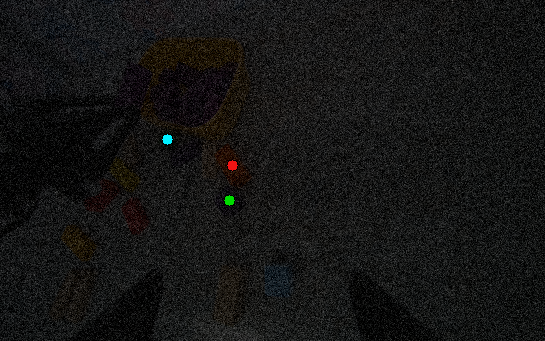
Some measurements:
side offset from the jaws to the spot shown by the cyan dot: Left by 7.6 inches.
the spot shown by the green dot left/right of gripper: Left.
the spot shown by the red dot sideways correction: Left by 1.9 inches.
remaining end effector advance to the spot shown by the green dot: 7.2 inches.
